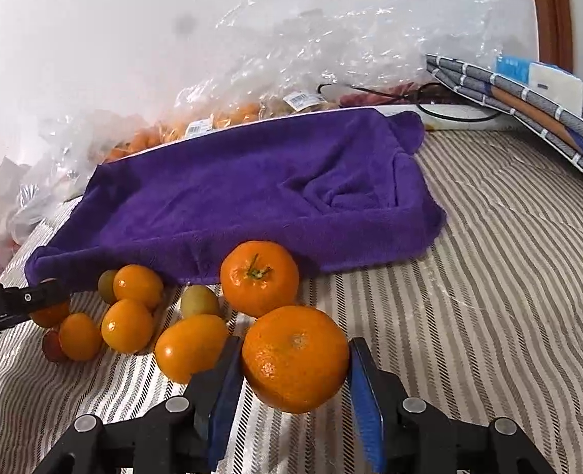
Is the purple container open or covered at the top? The purple container is open at the top.
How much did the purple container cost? The photo can't show what the purple container cost.
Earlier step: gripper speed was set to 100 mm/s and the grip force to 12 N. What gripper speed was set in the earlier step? The gripper speed was set to 100 mm/s.
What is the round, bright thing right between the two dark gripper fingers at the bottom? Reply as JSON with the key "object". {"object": "orange"}
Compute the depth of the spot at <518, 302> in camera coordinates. About 0.139 m.
